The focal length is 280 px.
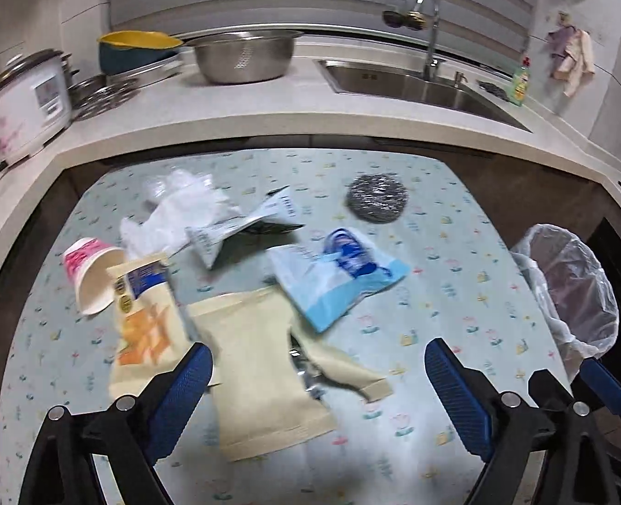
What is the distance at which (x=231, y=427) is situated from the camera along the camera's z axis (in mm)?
169

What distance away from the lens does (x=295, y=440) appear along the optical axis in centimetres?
18.1

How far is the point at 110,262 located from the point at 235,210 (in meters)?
0.161

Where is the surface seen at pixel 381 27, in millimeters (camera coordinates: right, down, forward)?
(249, -810, 759)

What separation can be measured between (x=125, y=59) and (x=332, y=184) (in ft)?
2.274

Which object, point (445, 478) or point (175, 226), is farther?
point (175, 226)

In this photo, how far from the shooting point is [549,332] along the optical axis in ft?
0.786

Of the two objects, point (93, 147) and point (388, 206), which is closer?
point (388, 206)

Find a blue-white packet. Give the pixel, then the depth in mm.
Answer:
[339, 276], 224 mm

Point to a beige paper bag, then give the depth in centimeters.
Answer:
(260, 368), 19.1 centimeters

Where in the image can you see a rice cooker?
(25, 96)

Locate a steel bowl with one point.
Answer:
(241, 55)

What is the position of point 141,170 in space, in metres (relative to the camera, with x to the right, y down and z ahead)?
(-0.302, -0.148, 0.427)

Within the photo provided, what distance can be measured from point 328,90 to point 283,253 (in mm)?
432

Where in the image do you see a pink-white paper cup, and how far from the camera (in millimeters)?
[89, 276], 223 millimeters

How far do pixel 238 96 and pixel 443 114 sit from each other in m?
0.409

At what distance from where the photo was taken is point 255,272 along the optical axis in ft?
0.943

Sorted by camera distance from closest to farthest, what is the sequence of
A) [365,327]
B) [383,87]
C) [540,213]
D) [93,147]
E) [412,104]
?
1. [365,327]
2. [93,147]
3. [412,104]
4. [540,213]
5. [383,87]

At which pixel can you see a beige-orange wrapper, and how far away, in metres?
[145,317], 0.203 metres

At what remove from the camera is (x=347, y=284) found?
0.741 feet

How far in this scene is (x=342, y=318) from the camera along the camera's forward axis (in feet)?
0.836

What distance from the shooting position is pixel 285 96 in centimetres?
47.3

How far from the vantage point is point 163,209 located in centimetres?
31.9
